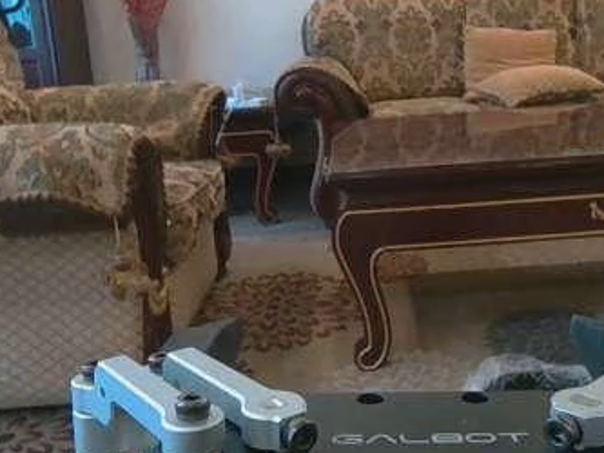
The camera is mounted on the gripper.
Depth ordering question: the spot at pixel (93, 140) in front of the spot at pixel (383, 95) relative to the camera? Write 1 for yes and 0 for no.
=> 1
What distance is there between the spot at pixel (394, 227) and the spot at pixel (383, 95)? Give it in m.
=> 1.77 m
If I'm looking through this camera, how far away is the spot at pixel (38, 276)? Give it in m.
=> 1.58 m
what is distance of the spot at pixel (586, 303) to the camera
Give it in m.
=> 2.03 m
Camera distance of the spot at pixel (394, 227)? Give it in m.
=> 1.68 m
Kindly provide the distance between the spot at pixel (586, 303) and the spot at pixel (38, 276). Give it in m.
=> 1.46 m
